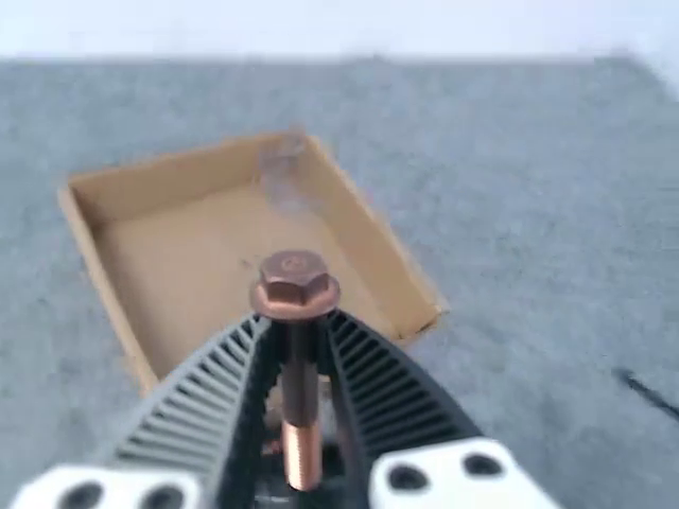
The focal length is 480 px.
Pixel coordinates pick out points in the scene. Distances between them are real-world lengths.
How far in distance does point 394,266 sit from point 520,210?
0.497 ft

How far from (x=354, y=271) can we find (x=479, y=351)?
91 millimetres

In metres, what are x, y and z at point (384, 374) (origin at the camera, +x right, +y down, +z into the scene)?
(0.009, 0.024, 0.096)

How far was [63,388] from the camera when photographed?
22.7 cm

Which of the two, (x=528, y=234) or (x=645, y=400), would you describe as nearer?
(x=645, y=400)

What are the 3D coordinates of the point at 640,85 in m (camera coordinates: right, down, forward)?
(0.366, -0.208, 0.581)

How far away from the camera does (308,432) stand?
0.134m

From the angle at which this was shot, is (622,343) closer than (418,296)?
No

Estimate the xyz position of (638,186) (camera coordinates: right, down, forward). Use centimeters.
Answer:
(27.9, -6.6, 44.7)

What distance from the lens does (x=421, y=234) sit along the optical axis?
0.340 metres

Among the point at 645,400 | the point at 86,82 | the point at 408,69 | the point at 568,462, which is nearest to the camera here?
the point at 568,462

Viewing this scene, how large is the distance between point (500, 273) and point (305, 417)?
24.2 centimetres

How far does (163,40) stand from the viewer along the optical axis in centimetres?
37.9

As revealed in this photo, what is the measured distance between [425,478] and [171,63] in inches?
15.95

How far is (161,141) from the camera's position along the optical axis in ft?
1.113

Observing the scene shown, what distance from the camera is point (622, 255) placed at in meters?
0.382

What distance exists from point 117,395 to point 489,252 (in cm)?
25.5

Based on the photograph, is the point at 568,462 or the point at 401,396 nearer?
the point at 401,396

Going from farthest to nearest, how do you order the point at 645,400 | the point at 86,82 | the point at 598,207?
the point at 598,207 > the point at 86,82 > the point at 645,400

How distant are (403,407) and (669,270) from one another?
0.392 meters

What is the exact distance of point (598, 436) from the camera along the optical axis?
0.280 meters

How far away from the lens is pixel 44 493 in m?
0.068

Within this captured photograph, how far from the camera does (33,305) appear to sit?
24.9 centimetres
